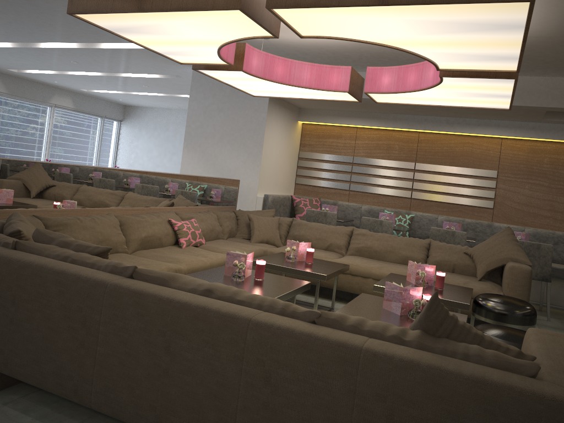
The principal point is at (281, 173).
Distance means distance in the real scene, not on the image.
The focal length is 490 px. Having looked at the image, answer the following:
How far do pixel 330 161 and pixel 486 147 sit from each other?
220 cm

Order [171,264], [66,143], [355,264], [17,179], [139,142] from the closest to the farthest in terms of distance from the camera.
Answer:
[17,179] → [171,264] → [355,264] → [66,143] → [139,142]

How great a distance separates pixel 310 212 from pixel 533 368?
4481mm

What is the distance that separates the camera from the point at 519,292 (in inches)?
154

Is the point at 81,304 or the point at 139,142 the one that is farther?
the point at 139,142

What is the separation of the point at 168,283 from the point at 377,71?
2.80 m

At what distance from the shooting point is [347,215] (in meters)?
7.06

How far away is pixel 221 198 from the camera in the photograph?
5.58 m

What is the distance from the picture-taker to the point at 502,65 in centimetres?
282

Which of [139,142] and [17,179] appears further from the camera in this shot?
[139,142]

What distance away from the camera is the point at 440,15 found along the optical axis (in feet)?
7.10

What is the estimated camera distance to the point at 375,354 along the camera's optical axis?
1.46 metres

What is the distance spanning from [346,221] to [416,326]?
4.57m

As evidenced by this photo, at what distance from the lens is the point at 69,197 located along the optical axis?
3.57 metres

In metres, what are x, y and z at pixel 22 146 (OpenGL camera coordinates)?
(-5.67, 0.58, -10.62)

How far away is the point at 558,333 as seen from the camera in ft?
6.36

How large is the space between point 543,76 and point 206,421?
4.98m

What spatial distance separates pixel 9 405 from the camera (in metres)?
2.08

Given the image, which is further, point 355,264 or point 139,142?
point 139,142

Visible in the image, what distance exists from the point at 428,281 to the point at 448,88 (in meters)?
1.47

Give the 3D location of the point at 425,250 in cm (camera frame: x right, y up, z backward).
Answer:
(140, -76, -475)

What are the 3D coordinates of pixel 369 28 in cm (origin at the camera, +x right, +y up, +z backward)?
(44, 73, -246)

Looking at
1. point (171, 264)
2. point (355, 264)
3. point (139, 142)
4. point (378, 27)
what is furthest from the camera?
point (139, 142)
